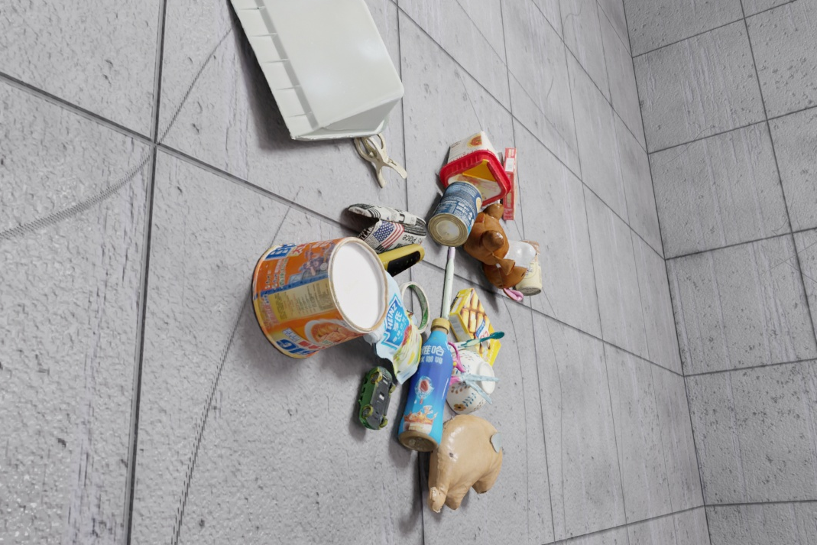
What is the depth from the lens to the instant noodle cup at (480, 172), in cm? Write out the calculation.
Edge pixels: (456, 142), (488, 205)
Physical size across the line of sight ≈ 13.7 cm
Apparent size = √((488 − 456)² + (205 − 142)²) = 71 px
Focal length ≈ 700 px
Depth = focal length × physical size ÷ apparent size = 700 × 13.7 ÷ 71 = 135.1 cm
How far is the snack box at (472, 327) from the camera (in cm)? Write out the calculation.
Edge pixels: (457, 292), (493, 364)
Physical size across the line of sight ≈ 14.8 cm
Apparent size = √((493 − 457)² + (364 − 292)²) = 80 px
Depth = focal length × physical size ÷ apparent size = 700 × 14.8 ÷ 80 = 129.5 cm
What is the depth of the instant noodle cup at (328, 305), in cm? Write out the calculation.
Edge pixels: (252, 297), (388, 297)
Physical size across the line of sight ≈ 17.1 cm
Apparent size = 388 − 252 = 136 px
Depth = focal length × physical size ÷ apparent size = 700 × 17.1 ÷ 136 = 88.0 cm
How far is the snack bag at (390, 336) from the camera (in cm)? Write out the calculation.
Edge pixels: (387, 274), (403, 383)
Physical size across the line of sight ≈ 15.9 cm
Apparent size = √((403 − 387)² + (383 − 274)²) = 110 px
Depth = focal length × physical size ÷ apparent size = 700 × 15.9 ÷ 110 = 101.2 cm
